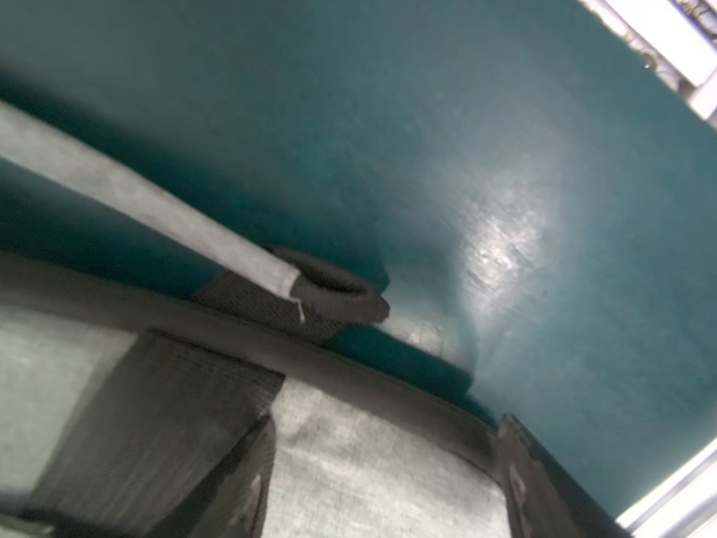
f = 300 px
Using depth, how far is pixel (x=404, y=453) from pixel (x=258, y=364)?
5.3cm
Please tell me the depth of pixel (x=258, y=364) as seen from the camera.
9.0cm
How far off is pixel (x=232, y=486) from whoever took this picture?
8.1cm
Estimate the camera's range to pixel (x=163, y=22).
7.9cm
In this picture, how far from the camera is pixel (x=377, y=381)?
9.5cm
